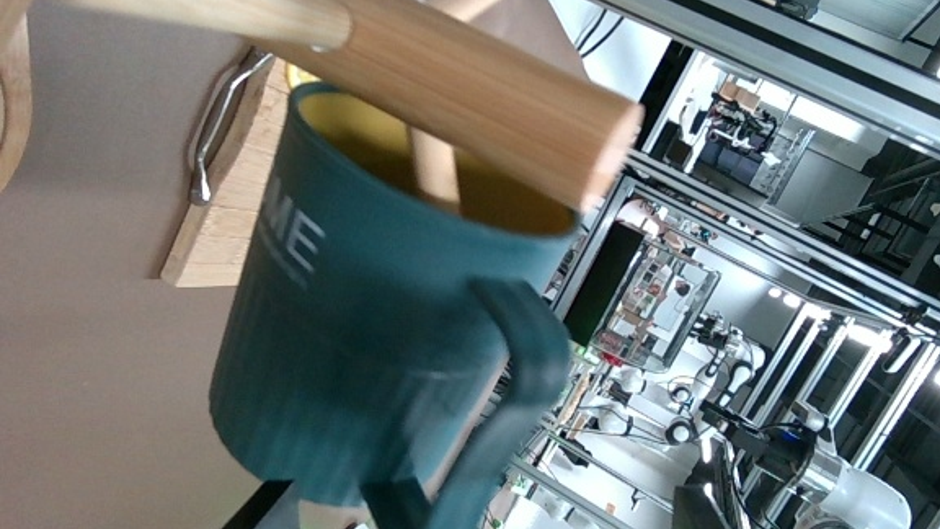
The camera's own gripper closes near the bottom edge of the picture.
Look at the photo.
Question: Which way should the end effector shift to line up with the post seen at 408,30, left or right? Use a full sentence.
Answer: To reach the post seen at 408,30, the hand has to go left.

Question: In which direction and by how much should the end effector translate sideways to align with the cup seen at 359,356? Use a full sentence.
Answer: To be in line with the cup seen at 359,356, the fingertips should slide 2.7 centimeters to the left.

